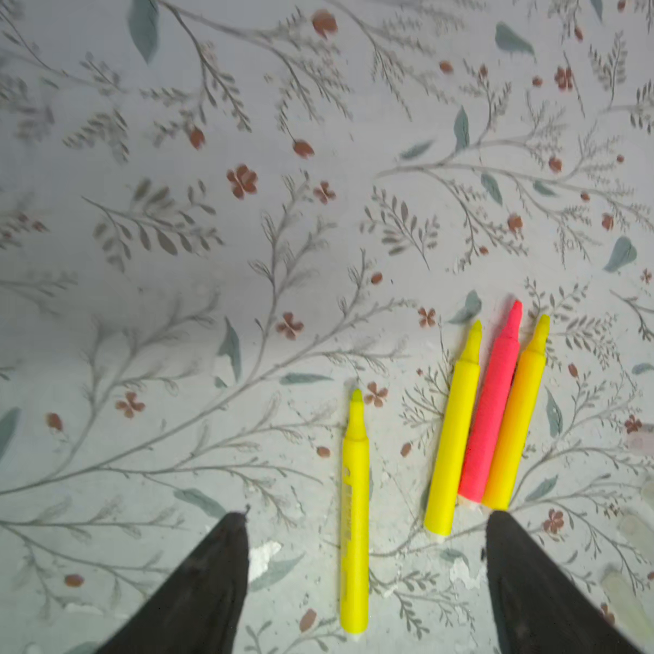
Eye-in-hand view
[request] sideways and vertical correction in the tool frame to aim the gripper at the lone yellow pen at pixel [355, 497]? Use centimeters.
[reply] Move the gripper 0.6 centimeters left and 8.1 centimeters down.
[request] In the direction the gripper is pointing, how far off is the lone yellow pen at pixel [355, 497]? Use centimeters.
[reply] 7.8 centimeters from the fingertips.
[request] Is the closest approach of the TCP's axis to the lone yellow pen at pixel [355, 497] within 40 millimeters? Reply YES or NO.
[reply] NO
